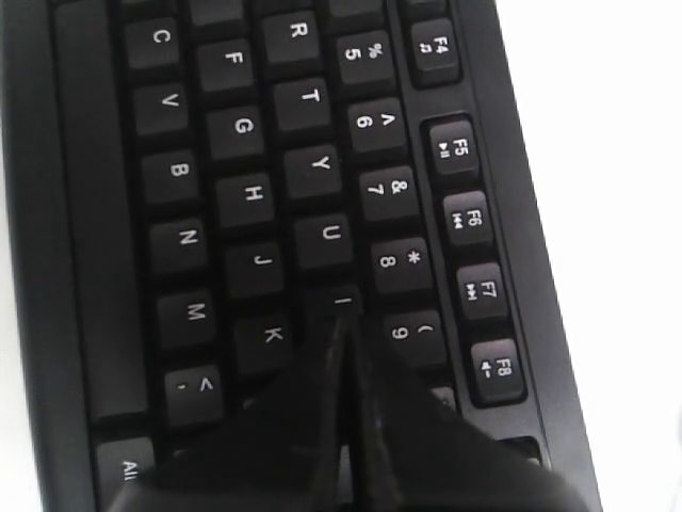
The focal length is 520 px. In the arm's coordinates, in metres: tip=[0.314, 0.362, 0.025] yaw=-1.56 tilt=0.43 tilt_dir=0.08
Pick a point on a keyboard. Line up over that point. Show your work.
Keyboard: pixel (282, 164)
Spot straight below the gripper: (347, 372)
Offset right in the picture ~ -0.018 m
Offset up in the picture ~ 0.053 m
Picture right, in the arm's axes = (cos(yaw), sin(yaw)) = (cos(-1.56), sin(-1.56)) = (0.011, -1.000)
Picture up, in the arm's axes = (-sin(yaw), cos(yaw)) = (1.000, 0.011)
Move = offset right * picture right + offset up * picture up = -0.018 * (0.011, -1.000) + 0.053 * (1.000, 0.011) = (0.053, 0.019) m
Target = tip + move = (0.314, 0.362) + (0.053, 0.019) = (0.367, 0.381) m
Distance to move = sqrt(0.053**2 + 0.019**2) = 0.056 m
Lined up before moving (within 0.02 m)? 0.056 >= 0.02, so no
